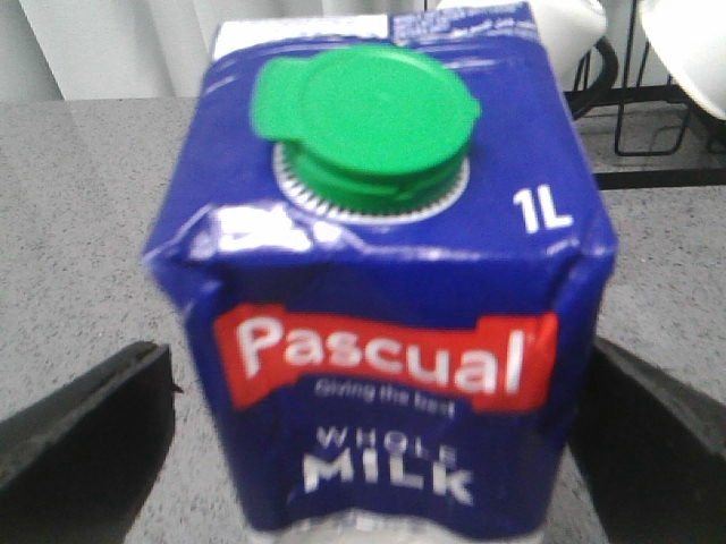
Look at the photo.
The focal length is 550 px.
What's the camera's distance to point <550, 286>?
about 8.3 cm

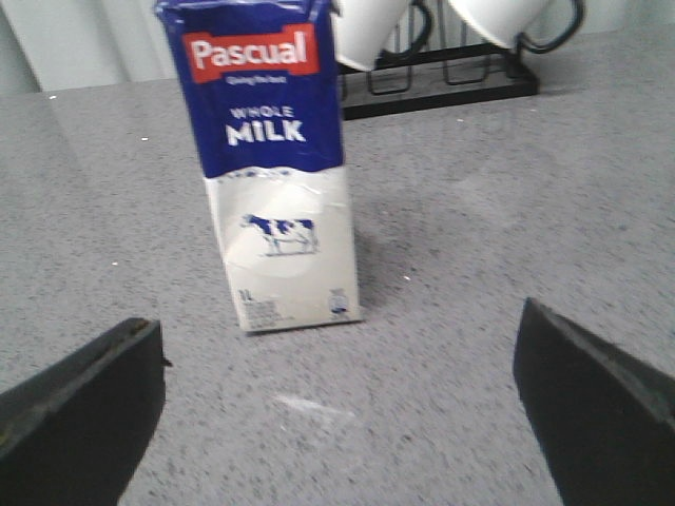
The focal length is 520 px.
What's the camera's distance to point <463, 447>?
about 24.9 cm

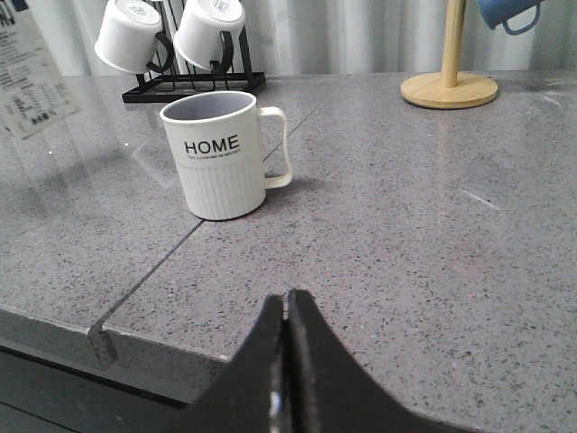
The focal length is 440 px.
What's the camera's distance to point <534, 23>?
about 54.3 cm

